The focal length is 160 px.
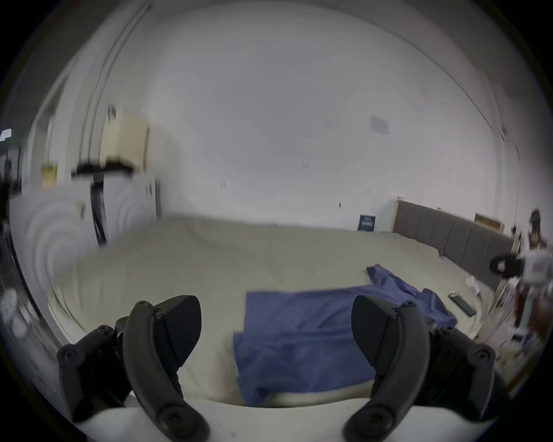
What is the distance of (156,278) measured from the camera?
502 millimetres

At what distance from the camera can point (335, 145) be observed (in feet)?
3.99

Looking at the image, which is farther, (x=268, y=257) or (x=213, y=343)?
(x=268, y=257)

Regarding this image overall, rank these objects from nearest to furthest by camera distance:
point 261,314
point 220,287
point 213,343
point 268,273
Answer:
1. point 213,343
2. point 261,314
3. point 220,287
4. point 268,273

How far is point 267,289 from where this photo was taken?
0.54 m

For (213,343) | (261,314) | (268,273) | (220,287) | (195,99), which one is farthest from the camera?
(195,99)

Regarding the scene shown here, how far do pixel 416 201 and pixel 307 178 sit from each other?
1.26 m

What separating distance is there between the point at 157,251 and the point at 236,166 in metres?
0.87

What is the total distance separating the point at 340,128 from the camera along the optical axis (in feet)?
3.89

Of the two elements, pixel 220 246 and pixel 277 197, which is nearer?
pixel 220 246

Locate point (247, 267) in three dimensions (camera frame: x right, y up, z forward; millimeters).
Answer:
(-126, -200, 690)

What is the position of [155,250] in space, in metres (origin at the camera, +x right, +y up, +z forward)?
(-0.658, -0.159, 0.723)

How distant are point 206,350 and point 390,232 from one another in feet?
5.55

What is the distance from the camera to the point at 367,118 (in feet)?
3.79

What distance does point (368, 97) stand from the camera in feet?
3.61

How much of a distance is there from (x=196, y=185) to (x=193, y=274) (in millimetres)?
943

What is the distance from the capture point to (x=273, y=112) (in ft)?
3.78

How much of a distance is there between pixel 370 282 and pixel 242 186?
1116 mm

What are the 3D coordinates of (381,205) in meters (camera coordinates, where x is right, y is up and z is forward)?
(0.984, 0.150, 1.329)

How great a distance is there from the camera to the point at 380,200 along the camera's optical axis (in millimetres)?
1320

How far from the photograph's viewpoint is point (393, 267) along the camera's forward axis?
0.70 metres

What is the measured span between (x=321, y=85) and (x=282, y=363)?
1.78 meters
